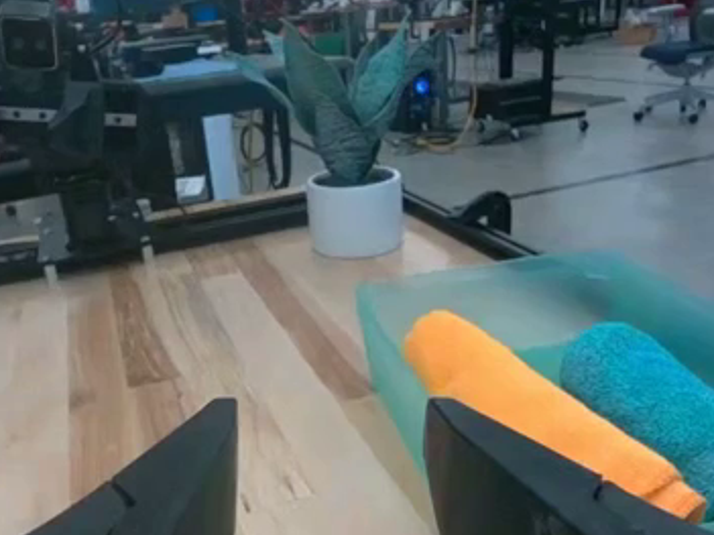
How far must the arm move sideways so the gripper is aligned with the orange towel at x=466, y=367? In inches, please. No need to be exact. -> right by 4 inches
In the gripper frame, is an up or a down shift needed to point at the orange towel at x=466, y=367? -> down
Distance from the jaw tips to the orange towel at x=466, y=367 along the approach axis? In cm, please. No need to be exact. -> roughly 26 centimetres
